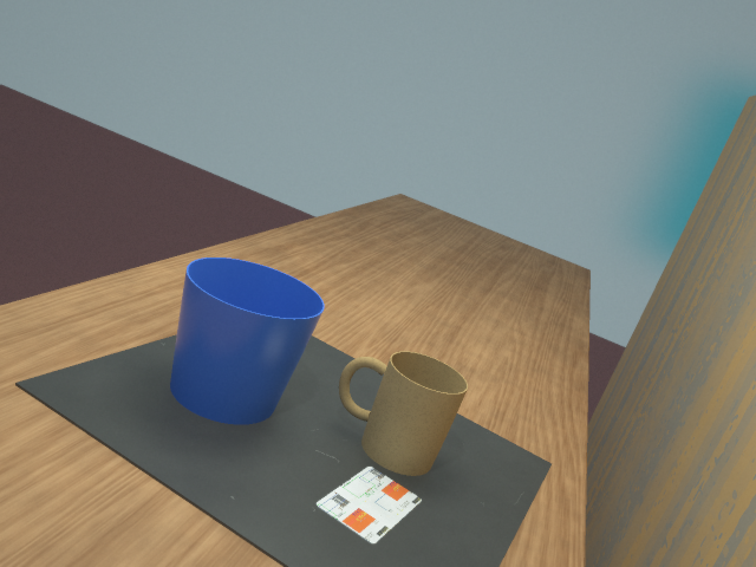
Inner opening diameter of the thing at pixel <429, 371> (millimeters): 70 millimeters
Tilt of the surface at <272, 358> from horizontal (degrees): 83°
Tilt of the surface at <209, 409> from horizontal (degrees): 83°
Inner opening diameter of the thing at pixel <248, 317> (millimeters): 118 millimeters
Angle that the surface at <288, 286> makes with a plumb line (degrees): 6°
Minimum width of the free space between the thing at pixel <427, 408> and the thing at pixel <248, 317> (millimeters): 42 millimeters
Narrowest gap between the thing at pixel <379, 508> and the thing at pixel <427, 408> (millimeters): 11 millimeters
